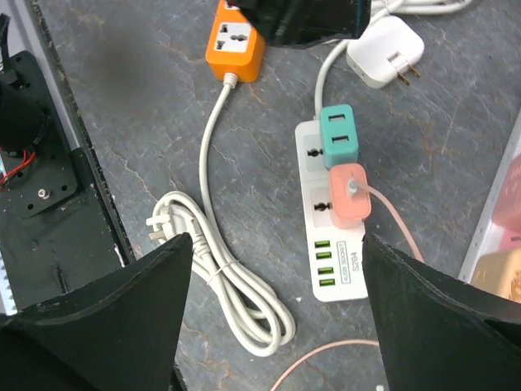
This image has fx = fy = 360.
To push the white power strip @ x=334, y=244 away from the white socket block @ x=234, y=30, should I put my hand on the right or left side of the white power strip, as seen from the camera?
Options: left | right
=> left
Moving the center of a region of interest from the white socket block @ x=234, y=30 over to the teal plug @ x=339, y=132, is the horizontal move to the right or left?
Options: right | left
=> right
